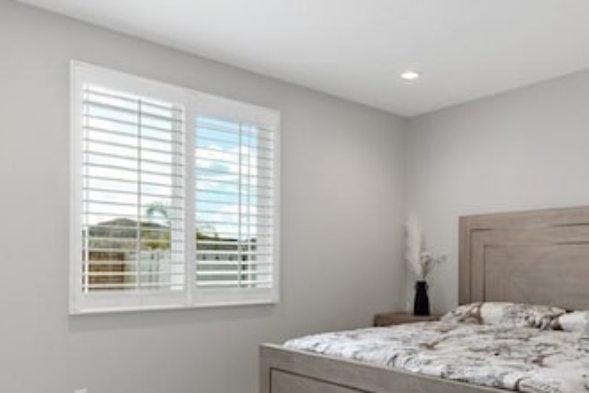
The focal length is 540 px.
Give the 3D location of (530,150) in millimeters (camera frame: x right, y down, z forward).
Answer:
(1944, -362, 4366)

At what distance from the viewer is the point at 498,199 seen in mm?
4553

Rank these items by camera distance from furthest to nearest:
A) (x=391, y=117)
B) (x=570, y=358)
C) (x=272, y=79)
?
(x=391, y=117)
(x=272, y=79)
(x=570, y=358)

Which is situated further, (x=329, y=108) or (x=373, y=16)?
(x=329, y=108)

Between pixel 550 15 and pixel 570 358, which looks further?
pixel 550 15

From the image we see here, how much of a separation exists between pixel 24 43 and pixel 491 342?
3198mm

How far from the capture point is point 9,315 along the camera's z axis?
10.2ft

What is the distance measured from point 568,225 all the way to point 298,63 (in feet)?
7.74

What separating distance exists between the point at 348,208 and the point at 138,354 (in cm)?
222

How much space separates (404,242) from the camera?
528 centimetres

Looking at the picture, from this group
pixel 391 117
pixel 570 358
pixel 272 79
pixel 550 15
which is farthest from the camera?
pixel 391 117

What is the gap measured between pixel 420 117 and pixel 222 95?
2154 mm

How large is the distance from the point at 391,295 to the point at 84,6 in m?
3.41

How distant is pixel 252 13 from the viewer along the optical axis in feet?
11.1

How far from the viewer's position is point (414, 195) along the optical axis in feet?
17.3

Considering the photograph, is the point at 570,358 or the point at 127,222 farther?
the point at 127,222

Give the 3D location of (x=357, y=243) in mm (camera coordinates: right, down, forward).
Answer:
(590, 444, 4887)

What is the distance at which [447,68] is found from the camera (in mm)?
4154

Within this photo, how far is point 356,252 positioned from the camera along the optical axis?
15.9 feet

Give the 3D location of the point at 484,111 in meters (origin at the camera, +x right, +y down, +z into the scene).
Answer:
(1.69, -0.73, 4.78)

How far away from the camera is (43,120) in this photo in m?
3.36

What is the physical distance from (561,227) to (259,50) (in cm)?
258

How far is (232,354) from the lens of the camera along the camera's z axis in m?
3.97
